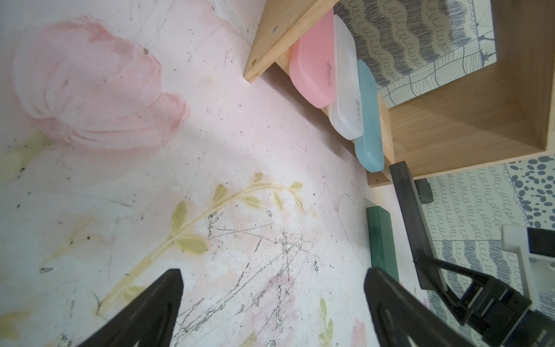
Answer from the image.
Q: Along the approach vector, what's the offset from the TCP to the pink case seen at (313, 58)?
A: 21.1 cm.
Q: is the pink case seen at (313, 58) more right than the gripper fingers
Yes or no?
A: Yes.
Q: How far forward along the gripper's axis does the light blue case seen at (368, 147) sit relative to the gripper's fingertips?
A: 22.7 cm.
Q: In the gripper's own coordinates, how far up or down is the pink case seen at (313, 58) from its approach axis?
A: Up by 9.3 cm.
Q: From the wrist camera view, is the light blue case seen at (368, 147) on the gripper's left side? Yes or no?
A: No.
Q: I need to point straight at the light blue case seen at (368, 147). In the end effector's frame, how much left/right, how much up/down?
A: Right by 15.1 cm / down by 2.3 cm.
